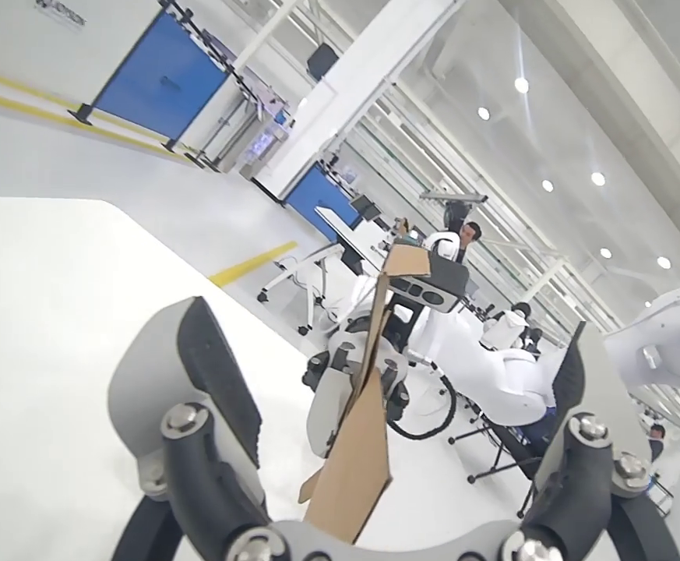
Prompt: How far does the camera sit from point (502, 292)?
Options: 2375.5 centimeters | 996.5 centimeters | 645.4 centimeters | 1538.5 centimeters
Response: 645.4 centimeters

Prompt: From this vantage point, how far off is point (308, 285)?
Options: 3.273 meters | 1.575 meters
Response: 3.273 meters

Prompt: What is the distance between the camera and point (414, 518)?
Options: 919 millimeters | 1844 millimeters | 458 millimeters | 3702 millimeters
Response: 1844 millimeters

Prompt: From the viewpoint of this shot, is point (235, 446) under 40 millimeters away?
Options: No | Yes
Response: No

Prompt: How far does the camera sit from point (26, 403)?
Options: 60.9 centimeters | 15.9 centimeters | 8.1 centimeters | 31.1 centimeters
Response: 31.1 centimeters

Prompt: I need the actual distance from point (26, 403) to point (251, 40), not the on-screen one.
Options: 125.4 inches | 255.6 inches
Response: 255.6 inches

